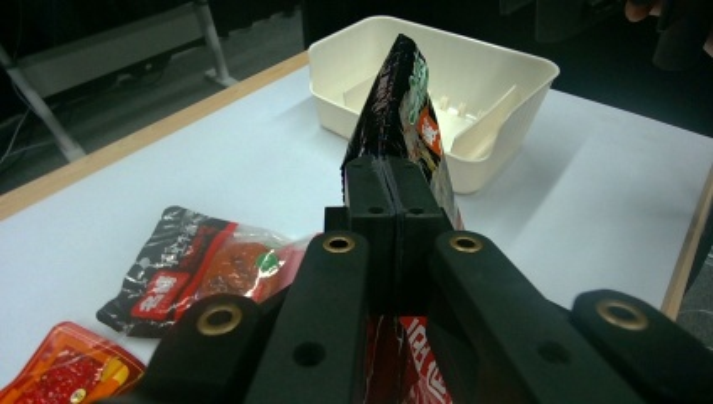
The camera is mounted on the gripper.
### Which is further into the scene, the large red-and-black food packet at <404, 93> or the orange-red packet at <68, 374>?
the orange-red packet

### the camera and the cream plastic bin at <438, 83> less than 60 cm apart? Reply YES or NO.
YES

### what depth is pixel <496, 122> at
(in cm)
37.2 cm

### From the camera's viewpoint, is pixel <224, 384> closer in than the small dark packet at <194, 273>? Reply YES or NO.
YES

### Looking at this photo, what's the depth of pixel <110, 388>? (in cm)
23.9 cm

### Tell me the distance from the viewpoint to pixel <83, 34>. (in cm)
166.6 cm

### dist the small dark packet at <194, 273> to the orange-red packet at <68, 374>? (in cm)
10.1 cm

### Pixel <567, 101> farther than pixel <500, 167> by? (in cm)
10.8 cm

